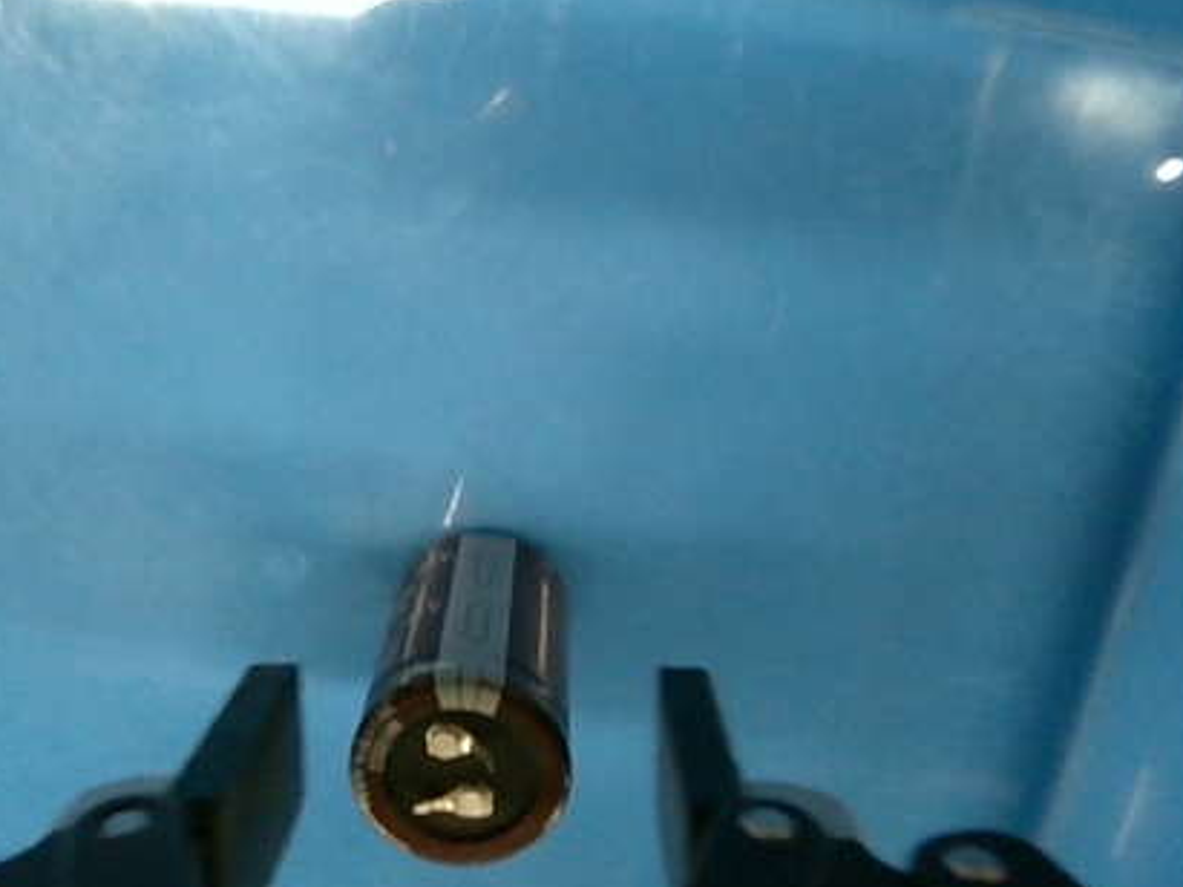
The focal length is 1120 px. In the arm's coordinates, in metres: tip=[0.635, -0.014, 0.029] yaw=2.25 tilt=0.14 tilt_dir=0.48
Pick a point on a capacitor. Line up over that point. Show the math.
Capacitor: at (467, 692)
Going straight down, the gripper lands at: (474, 765)
Gap right in the image ≈ 0.001 m
Gap up in the image ≈ 0.020 m
Image right, in the arm's axes = (cos(yaw), sin(yaw)) = (cos(2.25), sin(2.25)) = (-0.628, 0.778)
Image up, in the arm's axes = (-sin(yaw), cos(yaw)) = (-0.778, -0.628)
Move = gap right · image right + gap up · image up = 0.001 · (-0.628, 0.778) + 0.020 · (-0.778, -0.628) = (-0.016, -0.012) m
Goal = tip + move = (0.635, -0.014) + (-0.016, -0.012) = (0.619, -0.026) m
Length of the move = √((-0.016)² + (-0.012)²) = 0.02000 m
Lined up to begin with (within 0.02 m)? 0.02000 ≥ 0.02, so no
